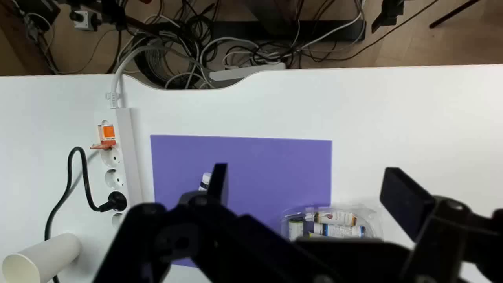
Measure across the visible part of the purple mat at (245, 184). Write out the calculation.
Real span ≈ 32.8 cm
Endpoints: (153, 181), (331, 187)
Span in the image = √((331 - 153)² + (187 - 181)²) = 178 px
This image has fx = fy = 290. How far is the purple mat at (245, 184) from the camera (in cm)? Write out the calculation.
Distance = focal length × real span / span in the image = 290 × 32.8 / 178 = 53.4 cm
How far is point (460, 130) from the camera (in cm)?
42.4
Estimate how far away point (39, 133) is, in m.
0.591
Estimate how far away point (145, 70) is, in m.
1.348
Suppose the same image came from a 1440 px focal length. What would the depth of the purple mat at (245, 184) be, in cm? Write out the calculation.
Distance = focal length × real span / span in the image = 1440 × 32.8 / 178 = 265.3 cm
